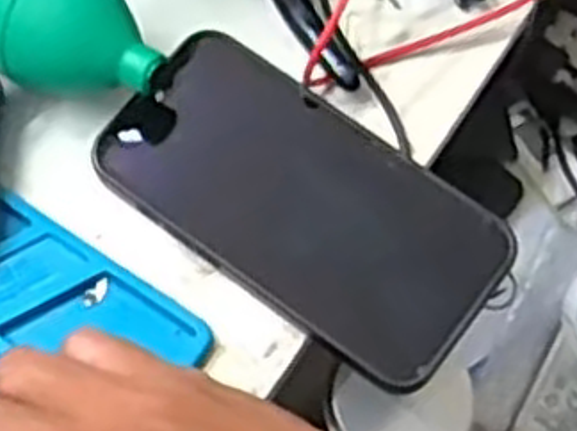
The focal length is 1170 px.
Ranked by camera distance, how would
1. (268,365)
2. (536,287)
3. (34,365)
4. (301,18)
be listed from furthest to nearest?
(536,287)
(301,18)
(268,365)
(34,365)

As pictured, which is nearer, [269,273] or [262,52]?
[269,273]

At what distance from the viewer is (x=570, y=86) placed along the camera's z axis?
551mm

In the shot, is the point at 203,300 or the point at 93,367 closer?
the point at 93,367

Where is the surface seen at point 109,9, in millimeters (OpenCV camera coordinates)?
(-65, -75, 427)

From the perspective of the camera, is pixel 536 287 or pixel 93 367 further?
pixel 536 287

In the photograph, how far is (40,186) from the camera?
1.432 feet

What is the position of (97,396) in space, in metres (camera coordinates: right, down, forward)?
(-0.056, 0.053, 0.341)

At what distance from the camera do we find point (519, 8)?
477 mm

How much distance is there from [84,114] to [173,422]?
15.5cm

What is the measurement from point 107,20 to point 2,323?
114mm

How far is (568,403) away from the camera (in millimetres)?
508

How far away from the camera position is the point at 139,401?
339mm

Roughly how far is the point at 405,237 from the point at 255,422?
0.333 feet

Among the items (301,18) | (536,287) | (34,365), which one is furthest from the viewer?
(536,287)

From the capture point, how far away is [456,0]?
47.5 centimetres

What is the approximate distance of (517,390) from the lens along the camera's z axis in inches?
20.00

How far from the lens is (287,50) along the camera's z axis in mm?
462

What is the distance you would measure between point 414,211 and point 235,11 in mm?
115

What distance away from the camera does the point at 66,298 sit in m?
0.416

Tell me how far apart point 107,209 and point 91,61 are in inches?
2.19

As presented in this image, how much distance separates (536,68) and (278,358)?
22.1cm

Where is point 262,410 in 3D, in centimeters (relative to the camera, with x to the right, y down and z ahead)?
(-0.8, 5.9, 35.8)
